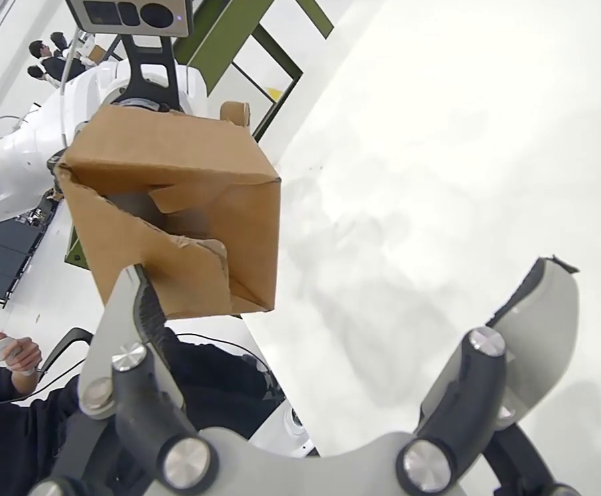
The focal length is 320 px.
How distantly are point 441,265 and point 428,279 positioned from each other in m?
0.02

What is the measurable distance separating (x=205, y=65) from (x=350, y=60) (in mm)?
248

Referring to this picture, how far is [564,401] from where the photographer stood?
0.666 ft

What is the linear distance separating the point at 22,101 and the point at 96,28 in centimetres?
697.3

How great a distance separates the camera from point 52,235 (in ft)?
15.43

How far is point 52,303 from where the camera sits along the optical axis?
349.8 centimetres

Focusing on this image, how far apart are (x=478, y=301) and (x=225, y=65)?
0.55m

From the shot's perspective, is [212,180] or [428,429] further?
[212,180]

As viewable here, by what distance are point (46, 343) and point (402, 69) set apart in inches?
157.39

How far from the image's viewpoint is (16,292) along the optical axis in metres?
4.84

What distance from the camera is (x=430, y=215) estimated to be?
0.33 metres

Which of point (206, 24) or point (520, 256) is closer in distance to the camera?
point (520, 256)

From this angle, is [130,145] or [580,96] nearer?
[130,145]

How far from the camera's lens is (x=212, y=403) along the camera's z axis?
769 mm

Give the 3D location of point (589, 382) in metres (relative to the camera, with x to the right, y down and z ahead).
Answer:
(0.197, 0.093, 0.197)

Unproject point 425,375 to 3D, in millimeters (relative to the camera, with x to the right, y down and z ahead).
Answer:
(109, 114, 277)

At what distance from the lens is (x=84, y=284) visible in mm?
3088

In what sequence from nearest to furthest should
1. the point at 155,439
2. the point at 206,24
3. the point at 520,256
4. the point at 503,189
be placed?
1. the point at 155,439
2. the point at 520,256
3. the point at 503,189
4. the point at 206,24

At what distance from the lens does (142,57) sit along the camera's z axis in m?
0.23

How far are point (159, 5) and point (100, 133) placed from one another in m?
0.09

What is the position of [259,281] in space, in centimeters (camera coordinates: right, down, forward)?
(-2.4, 1.8, 17.0)

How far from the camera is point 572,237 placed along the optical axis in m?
0.23

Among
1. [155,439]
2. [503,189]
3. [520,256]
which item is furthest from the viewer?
[503,189]
